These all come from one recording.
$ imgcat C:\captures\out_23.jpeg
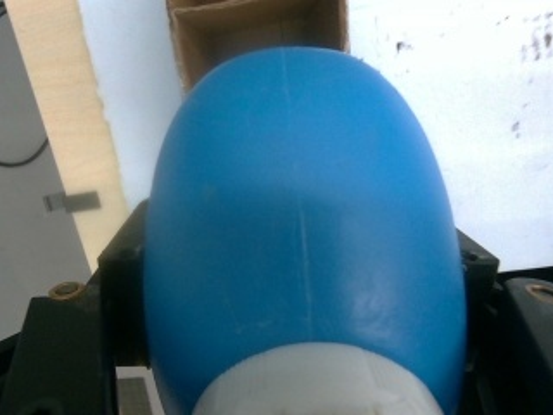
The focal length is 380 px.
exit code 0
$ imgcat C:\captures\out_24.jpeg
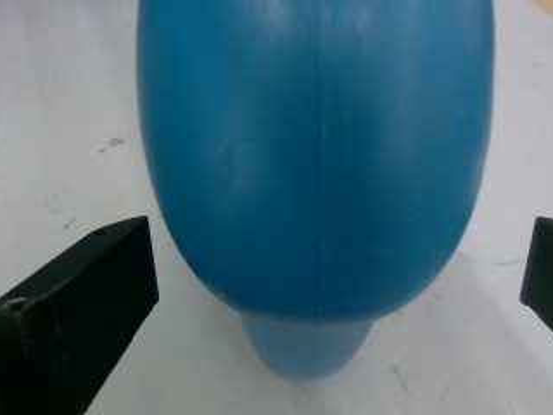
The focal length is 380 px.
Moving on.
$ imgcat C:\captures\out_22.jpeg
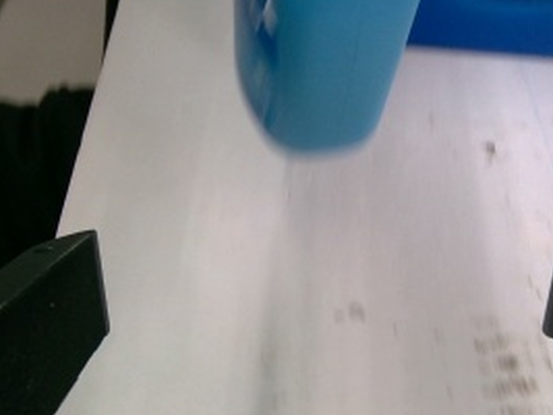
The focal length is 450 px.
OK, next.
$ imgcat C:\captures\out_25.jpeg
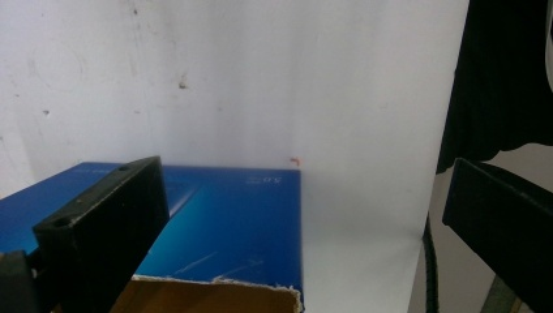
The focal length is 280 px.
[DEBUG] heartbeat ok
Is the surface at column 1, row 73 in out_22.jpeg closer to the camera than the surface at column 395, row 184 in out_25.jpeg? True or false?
False.

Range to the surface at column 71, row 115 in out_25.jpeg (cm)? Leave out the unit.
29.7

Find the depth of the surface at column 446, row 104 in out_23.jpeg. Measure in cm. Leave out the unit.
38.6

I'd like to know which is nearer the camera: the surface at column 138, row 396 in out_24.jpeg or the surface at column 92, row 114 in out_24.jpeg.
surface at column 138, row 396 in out_24.jpeg

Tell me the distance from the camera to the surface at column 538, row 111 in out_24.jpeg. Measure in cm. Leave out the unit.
23.9

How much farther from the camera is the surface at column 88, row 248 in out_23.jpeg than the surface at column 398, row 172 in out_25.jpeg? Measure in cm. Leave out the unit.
15.3

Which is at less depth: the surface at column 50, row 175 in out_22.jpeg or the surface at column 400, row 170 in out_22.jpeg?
surface at column 400, row 170 in out_22.jpeg

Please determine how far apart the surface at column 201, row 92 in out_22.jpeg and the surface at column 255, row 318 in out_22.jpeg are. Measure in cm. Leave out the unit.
15.3

